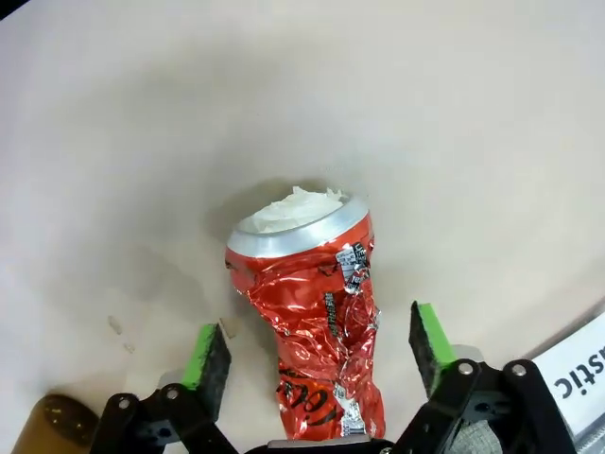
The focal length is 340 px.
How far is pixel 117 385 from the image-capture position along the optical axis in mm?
161

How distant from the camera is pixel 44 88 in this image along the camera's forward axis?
0.373 ft

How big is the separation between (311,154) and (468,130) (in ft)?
0.266

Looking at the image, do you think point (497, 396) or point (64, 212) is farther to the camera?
point (64, 212)

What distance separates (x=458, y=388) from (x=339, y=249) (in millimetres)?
55

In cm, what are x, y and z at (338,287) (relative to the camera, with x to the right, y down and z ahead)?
(1.2, 1.8, 11.4)

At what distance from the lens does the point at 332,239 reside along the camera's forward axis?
0.105 meters

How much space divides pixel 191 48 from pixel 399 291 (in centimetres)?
15.1

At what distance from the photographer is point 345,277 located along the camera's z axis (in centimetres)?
11.2

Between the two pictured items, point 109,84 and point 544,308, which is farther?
point 544,308

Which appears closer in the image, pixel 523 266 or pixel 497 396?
pixel 497 396

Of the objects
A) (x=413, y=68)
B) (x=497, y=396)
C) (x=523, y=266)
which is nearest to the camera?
(x=497, y=396)

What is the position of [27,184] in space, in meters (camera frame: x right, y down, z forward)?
(-0.130, -0.022, 0.124)

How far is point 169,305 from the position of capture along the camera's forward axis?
152mm

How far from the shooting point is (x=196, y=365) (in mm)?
109

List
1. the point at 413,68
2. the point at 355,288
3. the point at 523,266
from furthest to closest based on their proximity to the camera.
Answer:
the point at 523,266 → the point at 413,68 → the point at 355,288

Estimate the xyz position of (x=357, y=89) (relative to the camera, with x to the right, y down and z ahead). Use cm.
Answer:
(2.4, -6.2, 13.9)

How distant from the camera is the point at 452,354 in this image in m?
0.103

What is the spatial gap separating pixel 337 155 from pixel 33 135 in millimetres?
142

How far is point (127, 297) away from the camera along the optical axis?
0.148 m

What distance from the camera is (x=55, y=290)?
14.0 centimetres

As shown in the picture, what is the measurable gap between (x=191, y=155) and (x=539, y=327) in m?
0.254

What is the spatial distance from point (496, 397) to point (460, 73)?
0.467 ft
